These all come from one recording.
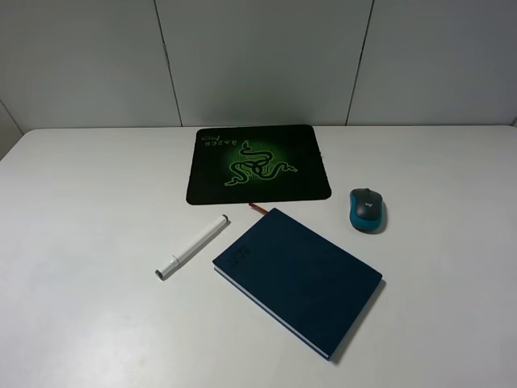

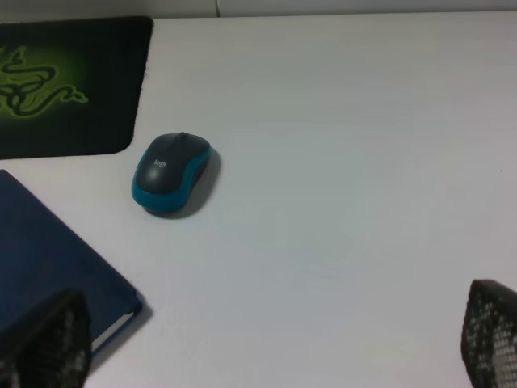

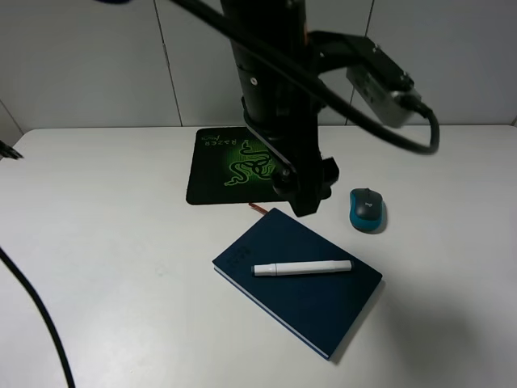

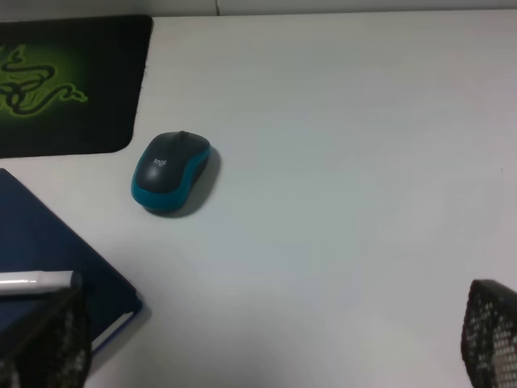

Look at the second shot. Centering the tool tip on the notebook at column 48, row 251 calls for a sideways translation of 18.2 centimeters to the left.
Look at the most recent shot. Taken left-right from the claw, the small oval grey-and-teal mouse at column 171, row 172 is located 7.9 centimeters to the left.
